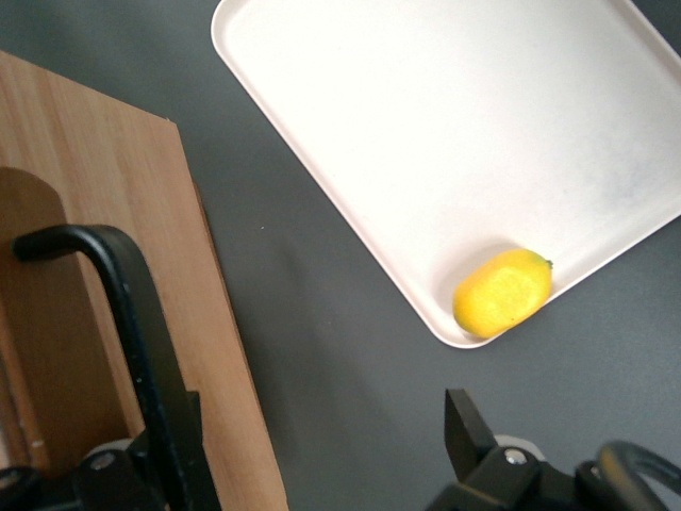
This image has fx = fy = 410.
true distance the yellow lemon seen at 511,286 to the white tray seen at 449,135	0.135 m
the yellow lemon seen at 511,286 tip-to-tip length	0.081 m
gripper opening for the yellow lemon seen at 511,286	0.050 m
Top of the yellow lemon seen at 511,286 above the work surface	0.047 m
